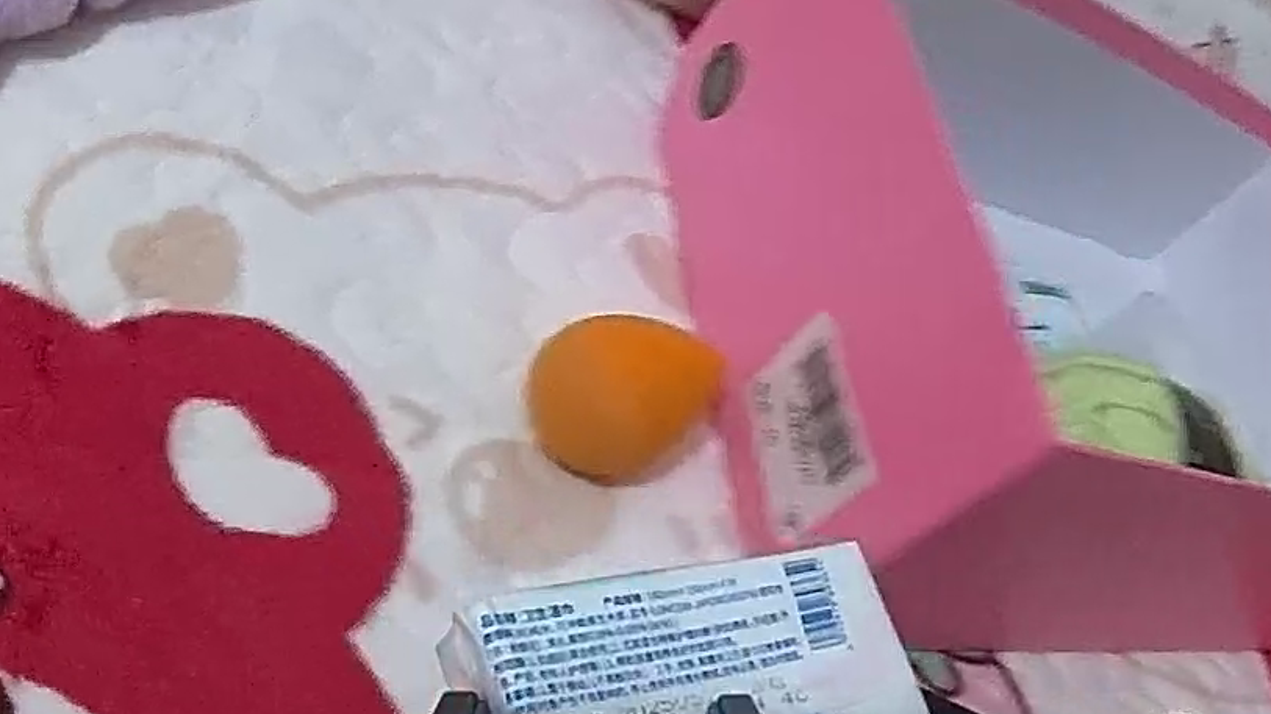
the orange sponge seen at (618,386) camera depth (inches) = 11.6
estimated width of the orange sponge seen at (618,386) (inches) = 1.7
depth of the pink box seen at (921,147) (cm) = 26.9
